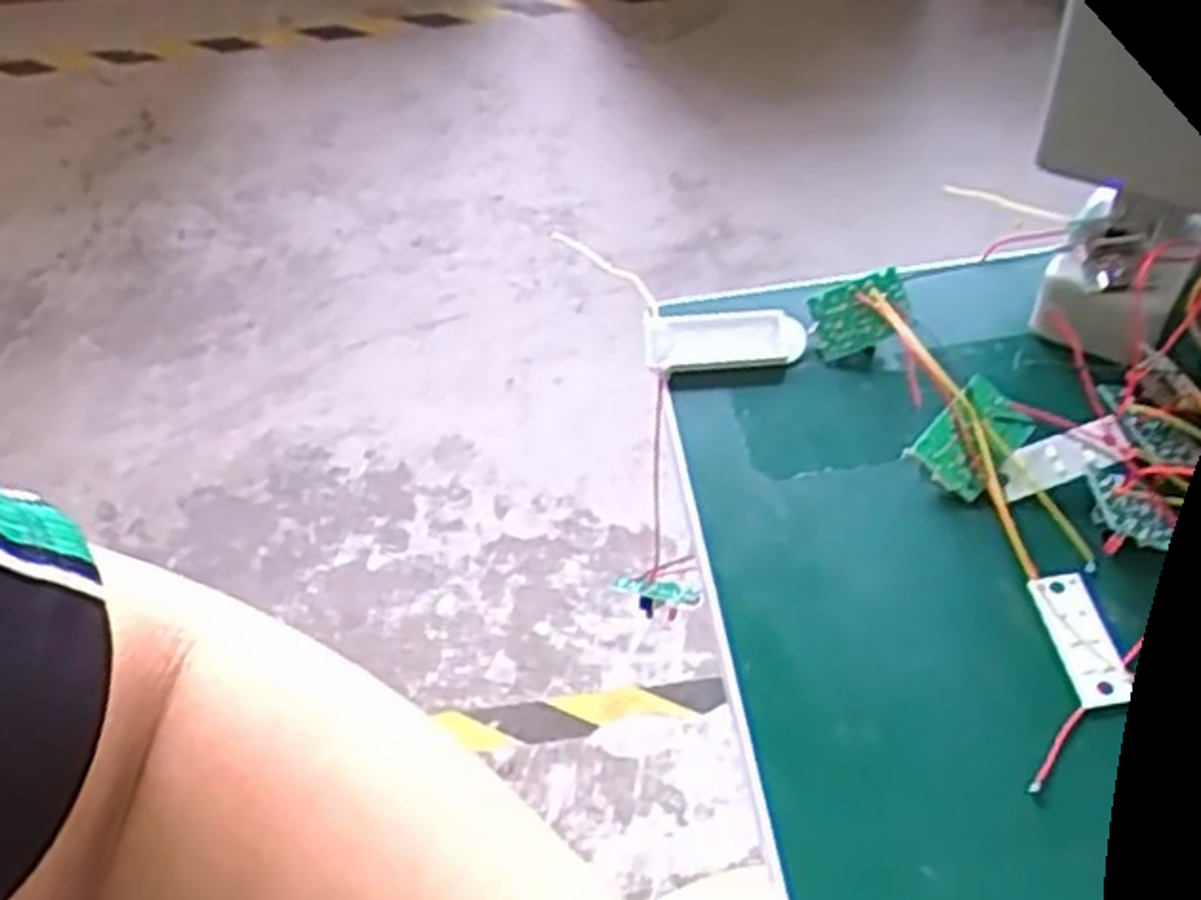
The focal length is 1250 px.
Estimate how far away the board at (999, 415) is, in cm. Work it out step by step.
Opposite edges: (1007, 398), (933, 482)
Real size ≈ 3.8 cm
Size in the image = √((1007 - 933)² + (482 - 398)²) = 112 px
Depth = focal length × real size / size in the image = 1250 × 3.8 / 112 = 42.4 cm
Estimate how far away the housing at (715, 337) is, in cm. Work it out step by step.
Opposite edges: (645, 346), (808, 336)
Real size ≈ 6.1 cm
Size in the image = √((808 - 645)² + (346 - 336)²) = 163 px
Depth = focal length × real size / size in the image = 1250 × 6.1 / 163 = 46.8 cm
